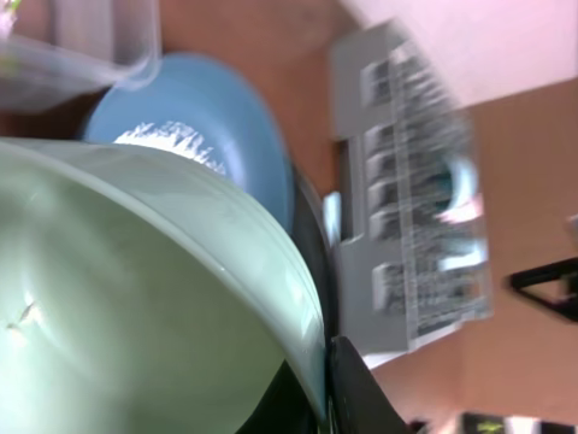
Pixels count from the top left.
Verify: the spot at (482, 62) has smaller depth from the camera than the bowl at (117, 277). No.
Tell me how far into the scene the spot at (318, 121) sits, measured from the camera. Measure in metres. 0.54
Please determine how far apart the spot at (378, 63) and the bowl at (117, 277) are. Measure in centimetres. 52
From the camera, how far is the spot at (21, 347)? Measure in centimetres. 12
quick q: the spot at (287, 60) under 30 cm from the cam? No.
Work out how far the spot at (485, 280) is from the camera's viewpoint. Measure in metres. 0.97
